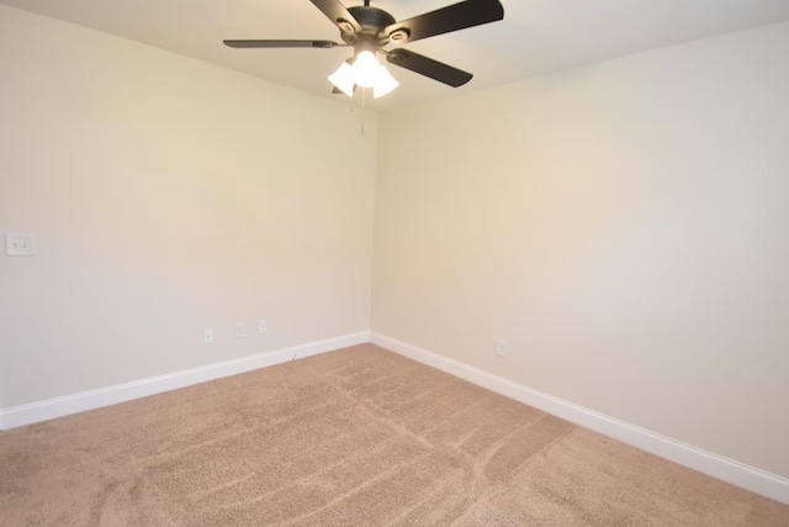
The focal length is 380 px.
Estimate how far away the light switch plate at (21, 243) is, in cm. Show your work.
Endpoints: (5, 244), (34, 244)
Physical size ~ 16.8 cm
Size in the image = 34 - 5 = 29 px
Distance from the camera = focal length * physical size / size in the image = 380 * 16.8 / 29 = 220.1 cm
